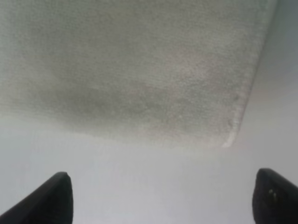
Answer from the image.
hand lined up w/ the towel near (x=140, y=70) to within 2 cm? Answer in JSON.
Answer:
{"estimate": false}
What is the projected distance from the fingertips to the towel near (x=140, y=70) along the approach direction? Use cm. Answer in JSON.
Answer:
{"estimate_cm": 3.9}
